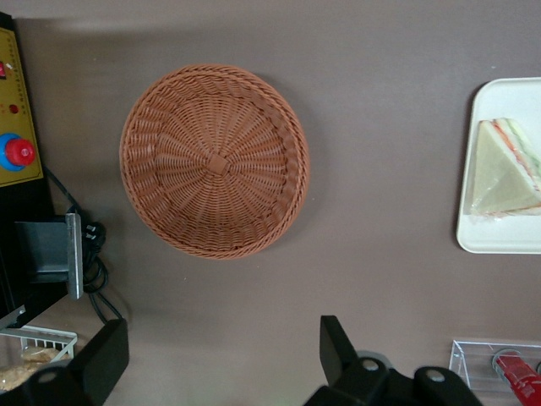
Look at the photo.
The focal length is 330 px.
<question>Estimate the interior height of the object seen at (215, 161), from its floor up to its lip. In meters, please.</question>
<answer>0.044</answer>
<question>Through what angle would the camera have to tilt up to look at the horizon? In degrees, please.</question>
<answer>74</answer>
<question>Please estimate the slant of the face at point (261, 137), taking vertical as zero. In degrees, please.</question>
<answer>89</answer>
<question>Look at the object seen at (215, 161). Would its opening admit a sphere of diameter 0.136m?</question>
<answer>yes</answer>
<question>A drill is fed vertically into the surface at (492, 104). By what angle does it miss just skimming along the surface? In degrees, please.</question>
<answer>88</answer>
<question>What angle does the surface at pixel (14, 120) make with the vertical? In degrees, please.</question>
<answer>2</answer>
